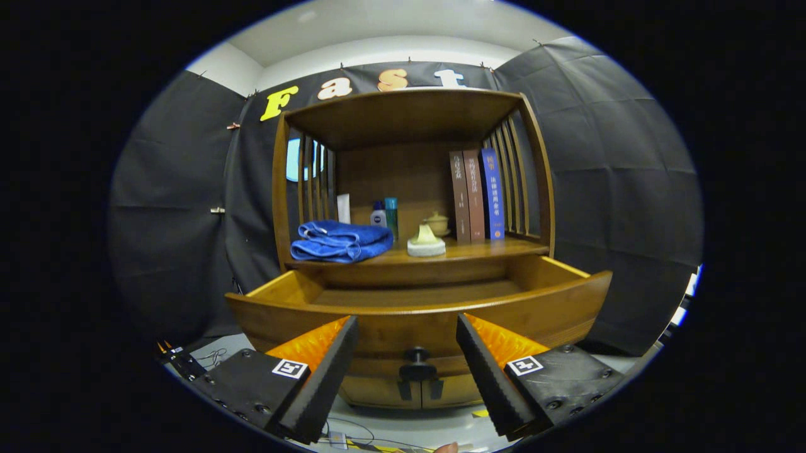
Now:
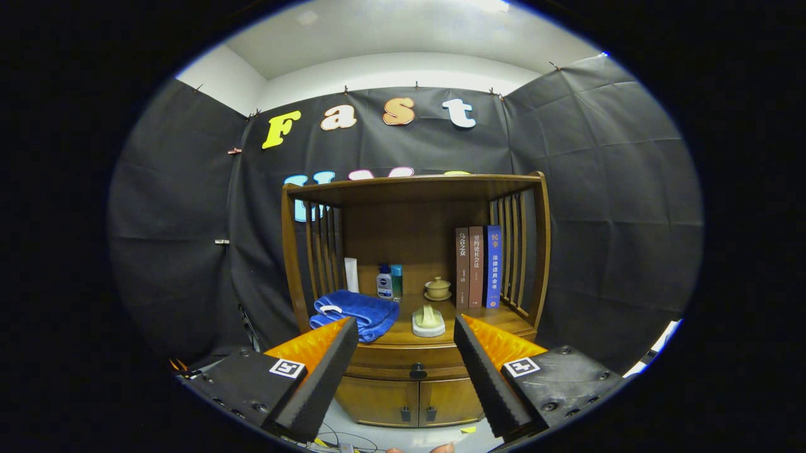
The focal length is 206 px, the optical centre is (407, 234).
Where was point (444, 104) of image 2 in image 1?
[436, 74]
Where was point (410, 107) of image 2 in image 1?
[404, 76]
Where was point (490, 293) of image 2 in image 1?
[493, 220]
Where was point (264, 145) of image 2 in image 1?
[263, 117]
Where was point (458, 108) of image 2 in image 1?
[449, 76]
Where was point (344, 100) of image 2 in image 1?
[340, 74]
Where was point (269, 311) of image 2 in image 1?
[264, 281]
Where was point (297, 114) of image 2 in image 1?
[295, 89]
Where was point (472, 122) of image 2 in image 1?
[464, 88]
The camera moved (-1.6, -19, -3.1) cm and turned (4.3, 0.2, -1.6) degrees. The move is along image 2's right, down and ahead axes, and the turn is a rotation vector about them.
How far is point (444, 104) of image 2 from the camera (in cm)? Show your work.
In image 1: (436, 74)
Lens distortion: too large to triangulate
Depth by eye ≈ 111.9 cm
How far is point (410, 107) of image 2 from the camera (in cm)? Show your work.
In image 1: (404, 76)
Lens distortion: too large to triangulate
Depth by eye ≈ 111.5 cm
